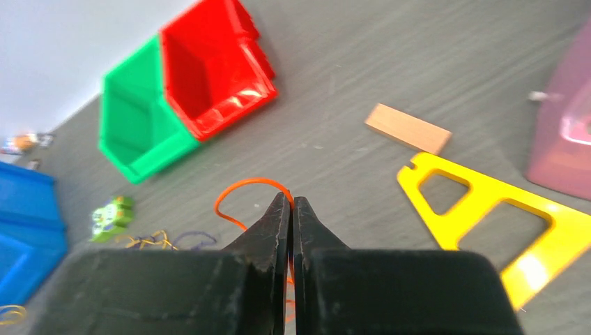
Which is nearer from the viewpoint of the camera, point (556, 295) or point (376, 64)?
point (556, 295)

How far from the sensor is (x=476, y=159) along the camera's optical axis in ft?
0.835

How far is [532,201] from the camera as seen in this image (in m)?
0.215

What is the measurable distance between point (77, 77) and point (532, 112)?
0.755m

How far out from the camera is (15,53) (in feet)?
1.782

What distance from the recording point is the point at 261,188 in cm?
34.9

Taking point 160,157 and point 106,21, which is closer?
point 160,157

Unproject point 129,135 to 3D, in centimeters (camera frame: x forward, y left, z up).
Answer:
(43.4, 24.3, 4.7)

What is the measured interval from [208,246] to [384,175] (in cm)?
21.6

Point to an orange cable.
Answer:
[251, 181]

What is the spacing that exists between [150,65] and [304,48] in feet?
0.799

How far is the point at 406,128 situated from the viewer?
0.278 meters

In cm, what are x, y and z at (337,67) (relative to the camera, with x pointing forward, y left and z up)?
(35.9, -4.8, 12.0)

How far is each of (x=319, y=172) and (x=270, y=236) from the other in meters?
0.232

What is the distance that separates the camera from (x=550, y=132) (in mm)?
201

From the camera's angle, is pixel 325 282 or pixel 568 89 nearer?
pixel 325 282

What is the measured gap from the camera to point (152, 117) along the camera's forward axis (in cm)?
49.7

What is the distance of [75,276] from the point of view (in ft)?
0.107
